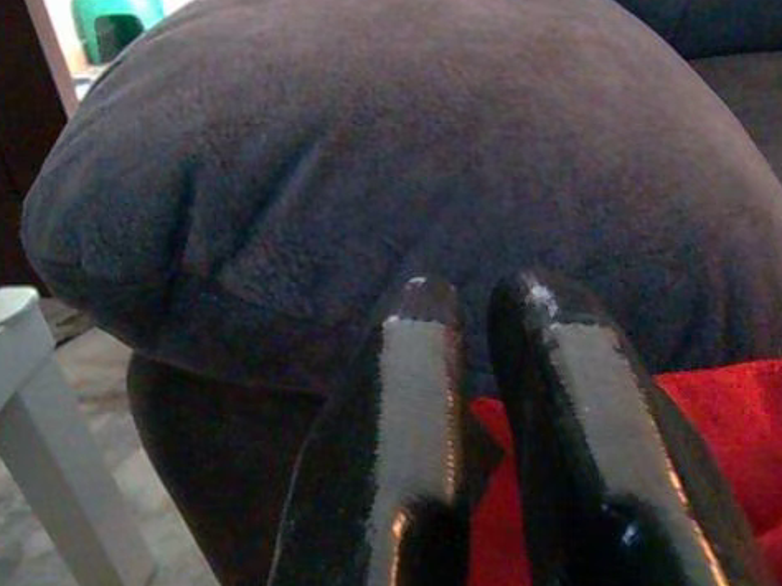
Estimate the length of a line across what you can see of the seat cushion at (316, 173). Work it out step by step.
Actual span: about 22.2 cm
Endpoints: (25, 204), (742, 130)
Span in the image = sqrt((742 - 25)^2 + (204 - 130)^2) = 721 px
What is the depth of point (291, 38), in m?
0.184
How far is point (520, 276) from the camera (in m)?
0.095
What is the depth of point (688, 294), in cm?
17.7
